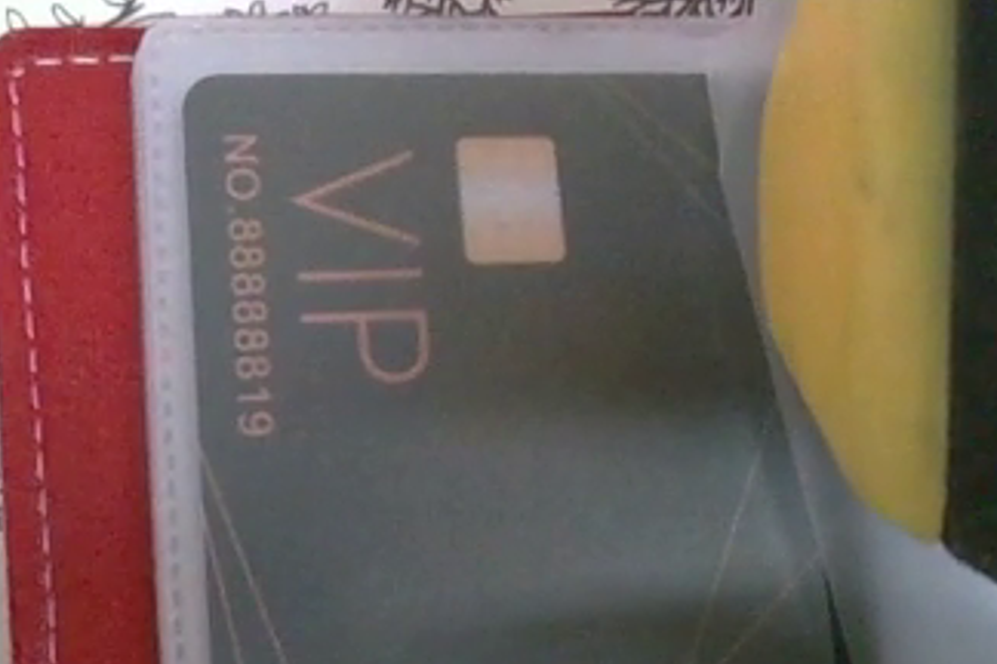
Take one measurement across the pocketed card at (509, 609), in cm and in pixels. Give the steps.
Actual size ≈ 5.3 cm
Opposite edges: (163, 629), (827, 591)
Size in the image = √((827 − 163)² + (629 − 591)²) = 665 px
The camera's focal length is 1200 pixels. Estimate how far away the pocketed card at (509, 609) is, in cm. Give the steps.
Depth = focal length × actual size / size in the image = 1200 × 5.3 / 665 = 9.6 cm
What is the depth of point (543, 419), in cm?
9.6
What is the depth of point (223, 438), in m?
0.093
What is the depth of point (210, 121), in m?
0.097
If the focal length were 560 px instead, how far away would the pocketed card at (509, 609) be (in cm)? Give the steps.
Depth = focal length × actual size / size in the image = 560 × 5.3 / 665 = 4.5 cm
